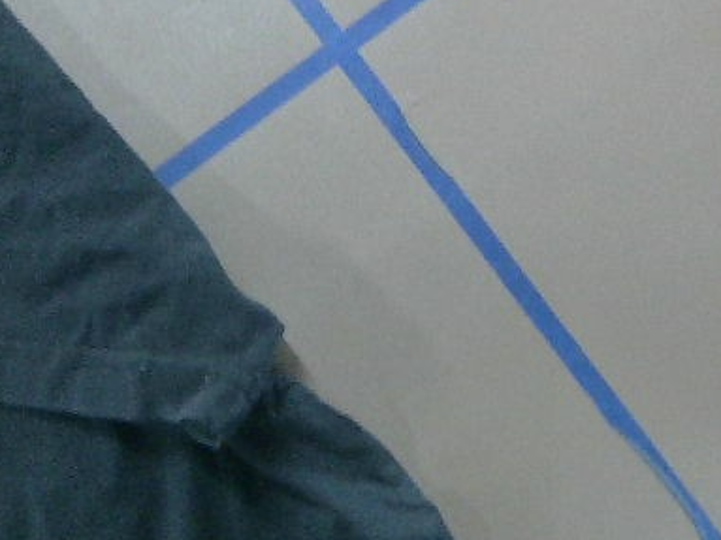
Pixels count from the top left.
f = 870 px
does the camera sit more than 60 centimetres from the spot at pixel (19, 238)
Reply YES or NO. NO
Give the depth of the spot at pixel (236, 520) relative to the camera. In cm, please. The camera is 34.4 centimetres from the spot at pixel (236, 520).
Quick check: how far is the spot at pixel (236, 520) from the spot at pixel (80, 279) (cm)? 11.2 centimetres
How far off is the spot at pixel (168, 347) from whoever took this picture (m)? Maybe 0.346 metres.
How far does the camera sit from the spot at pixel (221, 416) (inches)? 13.4 inches from the camera.
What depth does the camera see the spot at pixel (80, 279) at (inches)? Approximately 13.6 inches.
